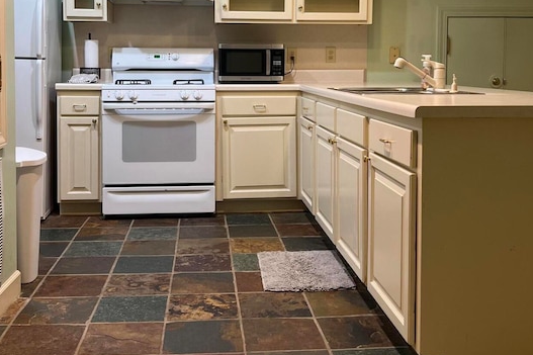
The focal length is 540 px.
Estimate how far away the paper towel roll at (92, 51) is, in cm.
388.9
